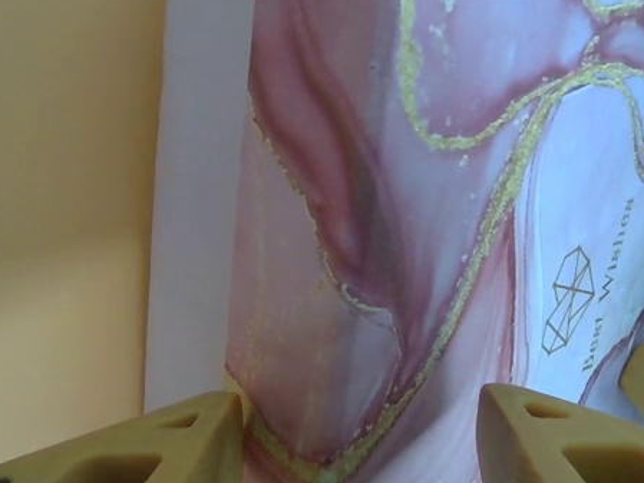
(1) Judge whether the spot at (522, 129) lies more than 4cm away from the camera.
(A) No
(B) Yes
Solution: B
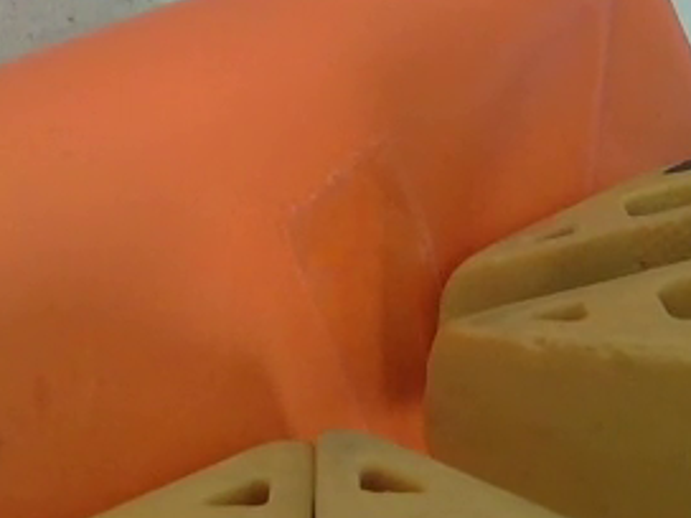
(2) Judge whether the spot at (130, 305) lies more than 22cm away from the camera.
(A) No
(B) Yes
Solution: A
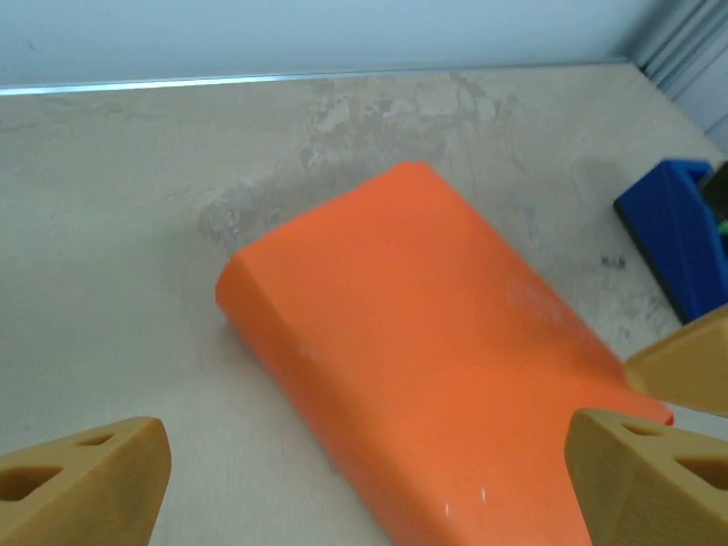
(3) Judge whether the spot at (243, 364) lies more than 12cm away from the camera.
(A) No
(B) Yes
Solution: B
